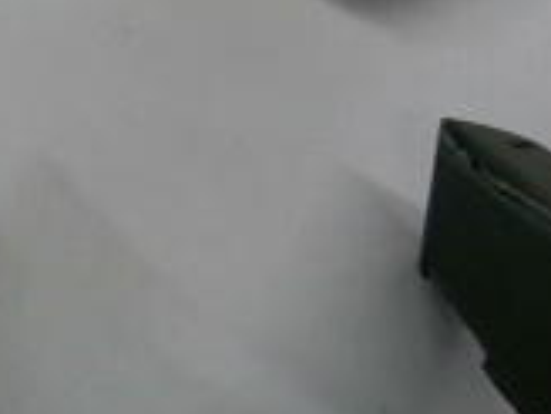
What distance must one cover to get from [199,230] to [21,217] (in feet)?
0.087

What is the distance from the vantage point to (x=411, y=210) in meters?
0.116

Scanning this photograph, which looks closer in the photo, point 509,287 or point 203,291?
point 509,287

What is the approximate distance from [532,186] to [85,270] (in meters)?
0.058

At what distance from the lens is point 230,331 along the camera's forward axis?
0.340ft

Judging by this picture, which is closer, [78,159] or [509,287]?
[509,287]

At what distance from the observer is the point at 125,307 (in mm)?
102

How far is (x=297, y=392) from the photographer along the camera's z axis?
10.2cm

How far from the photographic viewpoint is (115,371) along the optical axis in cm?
9.8

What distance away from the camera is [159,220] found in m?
0.108

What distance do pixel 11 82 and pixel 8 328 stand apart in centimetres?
4.0

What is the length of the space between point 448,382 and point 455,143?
34 millimetres

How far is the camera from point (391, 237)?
114 millimetres

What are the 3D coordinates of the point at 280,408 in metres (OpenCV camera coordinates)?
(0.000, 0.026, 0.101)

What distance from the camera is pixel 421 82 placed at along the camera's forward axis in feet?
0.412

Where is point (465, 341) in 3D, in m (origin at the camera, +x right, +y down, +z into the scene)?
(0.025, 0.018, 0.109)

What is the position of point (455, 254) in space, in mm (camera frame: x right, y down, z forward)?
(20, 5, 91)

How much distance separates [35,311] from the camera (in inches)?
3.92

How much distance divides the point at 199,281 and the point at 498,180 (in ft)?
0.139

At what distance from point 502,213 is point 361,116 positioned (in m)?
0.042
